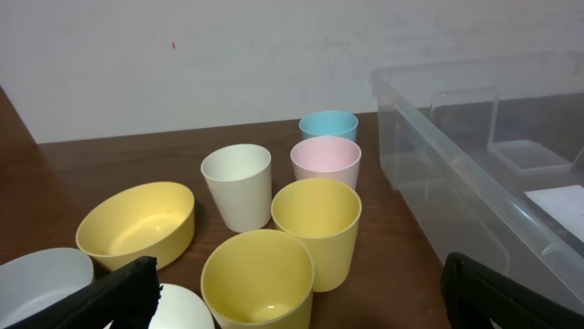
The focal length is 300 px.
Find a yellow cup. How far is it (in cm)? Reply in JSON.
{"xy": [317, 204], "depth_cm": 29.3}
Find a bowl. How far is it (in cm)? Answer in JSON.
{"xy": [139, 225], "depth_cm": 37.0}
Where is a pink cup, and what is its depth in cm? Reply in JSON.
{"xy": [325, 155], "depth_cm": 35.6}
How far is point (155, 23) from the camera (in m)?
0.513
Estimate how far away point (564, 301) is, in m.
0.141
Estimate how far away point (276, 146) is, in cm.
52.1
